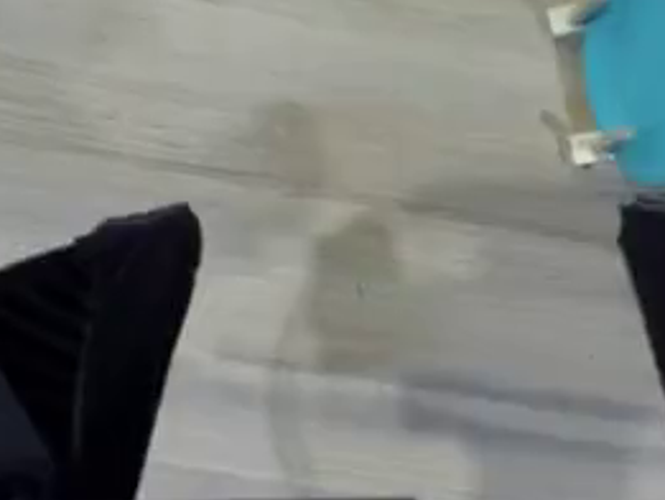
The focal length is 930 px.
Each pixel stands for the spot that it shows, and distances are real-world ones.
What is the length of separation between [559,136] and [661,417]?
0.509ft

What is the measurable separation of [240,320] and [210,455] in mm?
69

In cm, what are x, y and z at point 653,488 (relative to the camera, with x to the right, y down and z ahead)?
(16.6, 12.3, 48.5)

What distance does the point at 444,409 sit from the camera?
0.486m

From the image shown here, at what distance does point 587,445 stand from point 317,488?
0.140m

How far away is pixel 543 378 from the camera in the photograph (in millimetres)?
484

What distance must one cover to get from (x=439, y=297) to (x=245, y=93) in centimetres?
14.6

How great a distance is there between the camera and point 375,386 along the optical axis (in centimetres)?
48.6

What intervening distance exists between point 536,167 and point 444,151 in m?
0.049

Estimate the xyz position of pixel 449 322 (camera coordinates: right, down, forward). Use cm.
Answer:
(6.1, 3.7, 48.4)

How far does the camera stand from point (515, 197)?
0.482 metres

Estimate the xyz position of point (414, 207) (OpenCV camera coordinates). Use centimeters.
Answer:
(4.3, -2.2, 48.3)

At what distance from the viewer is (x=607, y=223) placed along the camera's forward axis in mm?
481

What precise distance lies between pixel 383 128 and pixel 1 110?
0.641 ft

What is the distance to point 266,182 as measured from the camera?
48.4 centimetres

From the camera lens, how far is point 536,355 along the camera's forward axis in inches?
19.06

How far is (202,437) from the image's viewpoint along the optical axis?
0.488 m

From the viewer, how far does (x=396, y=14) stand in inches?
18.92
